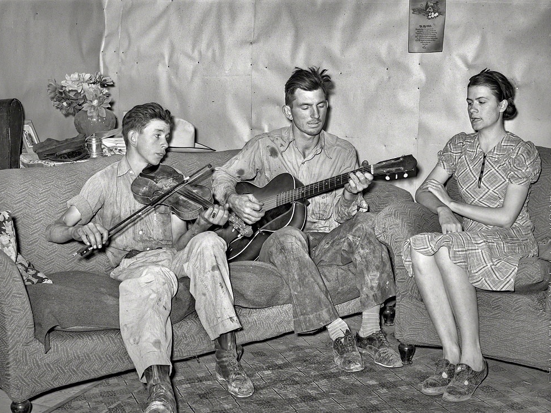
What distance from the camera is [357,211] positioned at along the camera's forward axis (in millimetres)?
2819

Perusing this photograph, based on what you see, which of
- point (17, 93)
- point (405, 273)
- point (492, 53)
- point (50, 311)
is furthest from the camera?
point (17, 93)

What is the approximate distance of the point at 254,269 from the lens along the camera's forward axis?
8.49ft

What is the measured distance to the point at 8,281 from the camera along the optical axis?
2.10m

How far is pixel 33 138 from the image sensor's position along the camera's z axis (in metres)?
3.65

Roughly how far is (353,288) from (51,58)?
8.53 feet

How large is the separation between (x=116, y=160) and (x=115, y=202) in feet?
1.20

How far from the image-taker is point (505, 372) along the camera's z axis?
260 centimetres

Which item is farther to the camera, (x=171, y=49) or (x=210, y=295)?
(x=171, y=49)

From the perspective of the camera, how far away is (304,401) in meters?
2.32

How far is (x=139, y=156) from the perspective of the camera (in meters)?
2.64

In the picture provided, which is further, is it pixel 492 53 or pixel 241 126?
pixel 241 126

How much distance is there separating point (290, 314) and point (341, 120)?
1.51 m

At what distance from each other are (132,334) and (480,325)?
140 centimetres

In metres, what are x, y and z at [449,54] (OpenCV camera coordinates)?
(0.98, -0.86, 3.43)

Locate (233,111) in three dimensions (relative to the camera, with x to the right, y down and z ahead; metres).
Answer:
(-0.28, -0.62, 3.99)

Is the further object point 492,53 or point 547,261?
point 492,53

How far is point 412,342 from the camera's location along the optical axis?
8.63 feet

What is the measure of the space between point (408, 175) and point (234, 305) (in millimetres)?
946

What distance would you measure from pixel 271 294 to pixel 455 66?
1774mm

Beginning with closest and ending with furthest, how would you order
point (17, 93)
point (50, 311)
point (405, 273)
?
point (50, 311) → point (405, 273) → point (17, 93)

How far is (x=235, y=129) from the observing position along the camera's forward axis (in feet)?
13.1

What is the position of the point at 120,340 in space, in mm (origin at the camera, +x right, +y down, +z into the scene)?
(-594, 516, 2331)
